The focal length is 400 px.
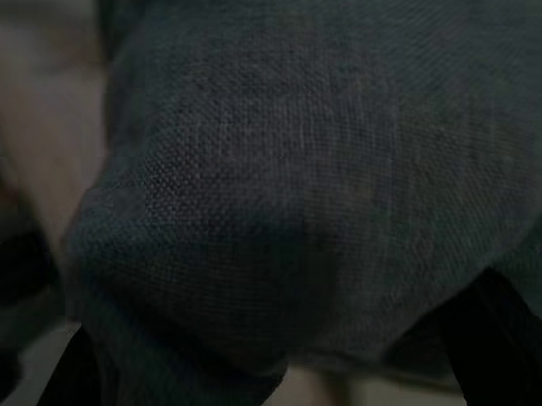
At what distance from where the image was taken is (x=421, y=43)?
67 millimetres

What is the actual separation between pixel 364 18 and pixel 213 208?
3.9 centimetres

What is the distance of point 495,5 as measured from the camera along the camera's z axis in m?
0.074

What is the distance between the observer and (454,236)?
6.7 cm

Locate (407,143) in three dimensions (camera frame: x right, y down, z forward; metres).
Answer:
(0.021, -0.009, 0.062)

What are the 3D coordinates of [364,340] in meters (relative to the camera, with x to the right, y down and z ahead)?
(0.017, 0.025, 0.074)

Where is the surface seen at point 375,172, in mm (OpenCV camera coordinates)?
(16, -5, 61)

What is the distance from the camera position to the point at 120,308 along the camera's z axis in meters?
0.061

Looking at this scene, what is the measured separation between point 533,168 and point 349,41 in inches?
1.51

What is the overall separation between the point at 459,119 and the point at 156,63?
0.051m

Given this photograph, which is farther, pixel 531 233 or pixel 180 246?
pixel 531 233

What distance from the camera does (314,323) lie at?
0.212 ft

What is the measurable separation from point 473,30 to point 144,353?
7.8cm

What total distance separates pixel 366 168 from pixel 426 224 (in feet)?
0.048

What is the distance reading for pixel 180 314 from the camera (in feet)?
0.197

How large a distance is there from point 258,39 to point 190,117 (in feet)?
0.053

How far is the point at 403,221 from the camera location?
0.208ft

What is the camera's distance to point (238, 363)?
6.8 cm

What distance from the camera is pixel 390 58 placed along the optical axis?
0.210 feet
